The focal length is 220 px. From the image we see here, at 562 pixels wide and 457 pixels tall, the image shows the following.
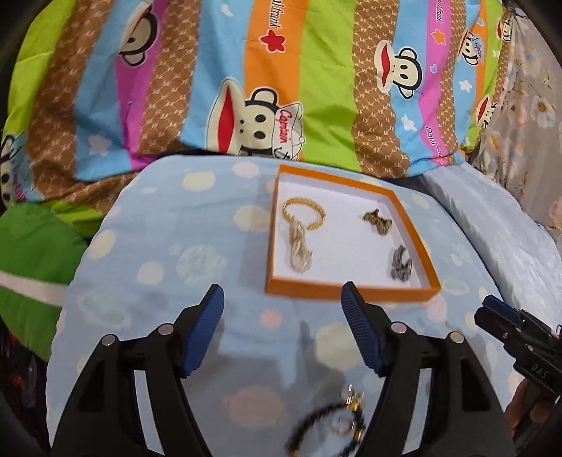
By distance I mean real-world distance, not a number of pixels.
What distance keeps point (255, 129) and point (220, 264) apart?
299mm

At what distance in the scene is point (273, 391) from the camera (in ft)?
0.440

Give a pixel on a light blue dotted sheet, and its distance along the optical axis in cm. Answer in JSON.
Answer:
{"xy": [169, 253], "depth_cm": 20.7}

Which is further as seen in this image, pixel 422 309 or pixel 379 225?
pixel 379 225

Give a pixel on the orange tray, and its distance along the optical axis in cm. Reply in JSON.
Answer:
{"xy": [379, 293], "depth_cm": 19.5}

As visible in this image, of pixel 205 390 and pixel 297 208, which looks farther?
pixel 297 208

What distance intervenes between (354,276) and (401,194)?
275 millimetres

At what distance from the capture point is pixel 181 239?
22.4 centimetres

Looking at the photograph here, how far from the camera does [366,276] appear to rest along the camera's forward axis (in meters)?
0.236

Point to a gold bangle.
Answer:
(304, 213)

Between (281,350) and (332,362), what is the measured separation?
0.154 feet

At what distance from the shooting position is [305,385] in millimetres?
142

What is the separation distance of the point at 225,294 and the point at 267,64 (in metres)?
0.450

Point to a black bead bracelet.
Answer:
(326, 427)

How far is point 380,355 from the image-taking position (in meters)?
0.062

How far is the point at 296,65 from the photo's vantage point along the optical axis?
0.392 m

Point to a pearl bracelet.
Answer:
(298,250)

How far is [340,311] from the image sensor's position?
196 mm

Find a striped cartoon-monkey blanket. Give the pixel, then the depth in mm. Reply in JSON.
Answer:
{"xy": [281, 87], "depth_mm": 400}

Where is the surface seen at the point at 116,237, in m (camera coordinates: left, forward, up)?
(0.196, 0.203, -0.011)

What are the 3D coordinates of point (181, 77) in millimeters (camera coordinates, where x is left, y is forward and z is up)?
(221, 358, 335)

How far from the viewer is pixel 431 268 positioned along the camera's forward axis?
225mm

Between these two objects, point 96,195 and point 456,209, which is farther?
point 456,209
